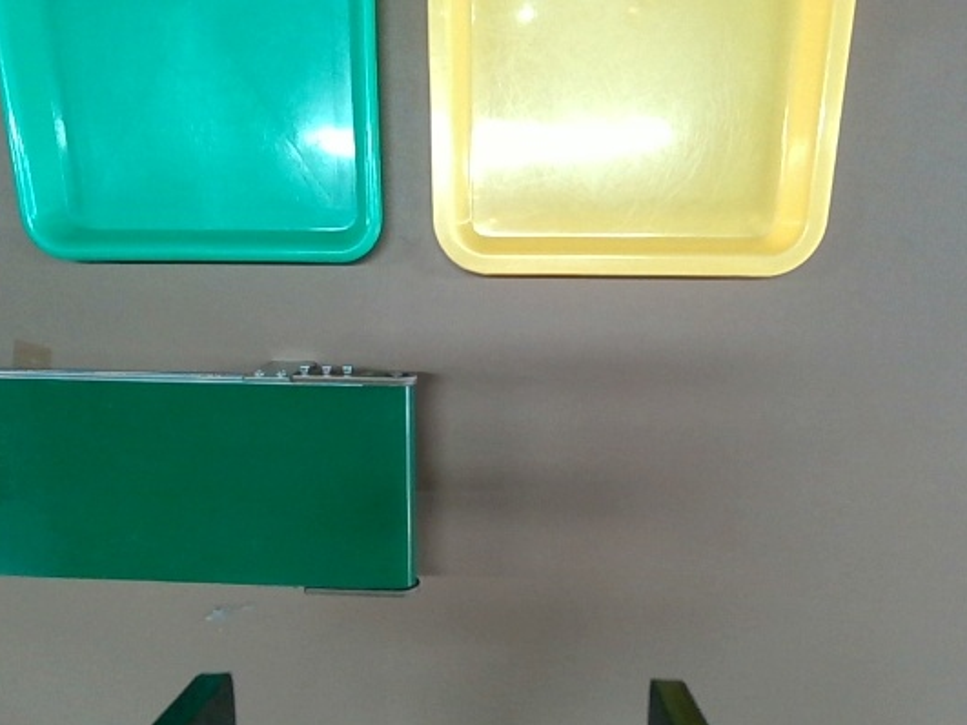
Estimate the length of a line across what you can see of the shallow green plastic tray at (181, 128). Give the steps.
Actual span ≈ 25.3 cm
Edge pixels: (6, 131), (377, 131)
Span in the image = 377 − 6 = 371 px
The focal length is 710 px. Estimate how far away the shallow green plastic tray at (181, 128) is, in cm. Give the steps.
Distance = focal length × actual span / span in the image = 710 × 25.3 / 371 = 48.4 cm
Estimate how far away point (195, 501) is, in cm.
49.2
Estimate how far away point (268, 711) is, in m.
0.625
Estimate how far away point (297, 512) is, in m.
0.493
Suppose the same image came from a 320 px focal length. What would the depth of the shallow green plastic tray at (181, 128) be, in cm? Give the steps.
Distance = focal length × actual span / span in the image = 320 × 25.3 / 371 = 21.8 cm
